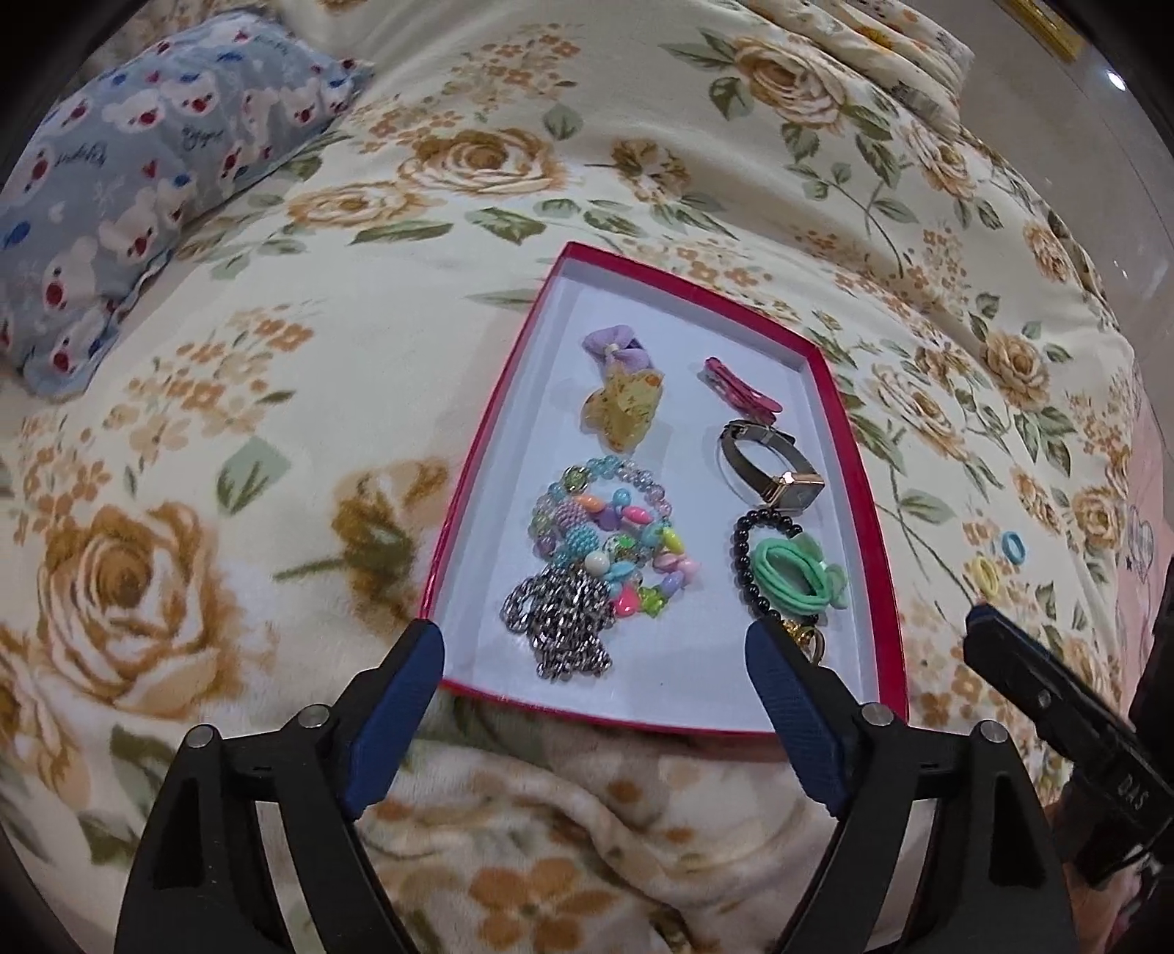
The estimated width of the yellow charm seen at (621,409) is one inch.
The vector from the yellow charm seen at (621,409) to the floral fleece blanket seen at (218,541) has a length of eight inches.
